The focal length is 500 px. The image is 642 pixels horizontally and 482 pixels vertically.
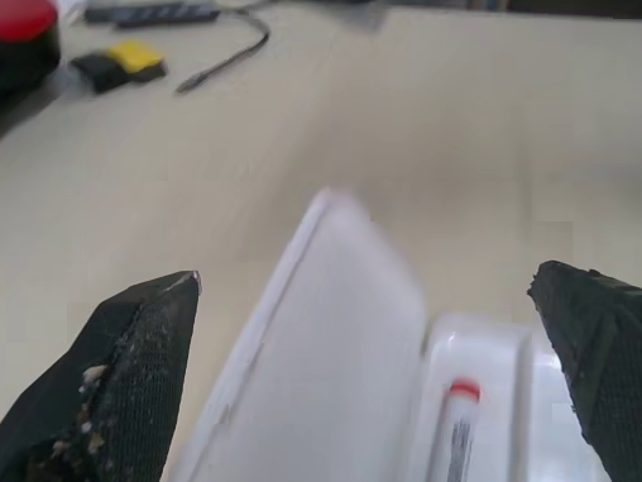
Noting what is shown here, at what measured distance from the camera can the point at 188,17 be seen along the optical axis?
575mm

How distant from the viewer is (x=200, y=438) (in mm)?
124

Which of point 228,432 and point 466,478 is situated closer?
point 228,432

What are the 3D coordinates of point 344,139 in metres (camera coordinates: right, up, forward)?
(0.018, 0.078, 0.385)

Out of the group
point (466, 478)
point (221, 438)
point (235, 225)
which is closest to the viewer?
point (221, 438)

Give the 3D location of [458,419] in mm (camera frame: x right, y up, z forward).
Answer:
(61, -80, 219)

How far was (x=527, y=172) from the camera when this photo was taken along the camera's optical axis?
1.114 ft

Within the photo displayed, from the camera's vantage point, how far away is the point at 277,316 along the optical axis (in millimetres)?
158

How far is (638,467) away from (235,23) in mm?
593

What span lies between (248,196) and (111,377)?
286mm

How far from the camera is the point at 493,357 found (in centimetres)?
24.0

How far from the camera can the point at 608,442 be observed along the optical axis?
0.08 metres

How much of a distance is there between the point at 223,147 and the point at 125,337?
337 millimetres

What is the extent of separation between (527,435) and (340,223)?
123mm

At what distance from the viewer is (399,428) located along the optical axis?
0.713ft

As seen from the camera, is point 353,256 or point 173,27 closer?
point 353,256

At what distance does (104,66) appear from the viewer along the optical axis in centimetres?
46.7

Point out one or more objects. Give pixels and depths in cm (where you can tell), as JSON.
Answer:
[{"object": "red marker", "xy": [455, 445], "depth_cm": 21.2}, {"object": "lid", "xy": [305, 357]}]
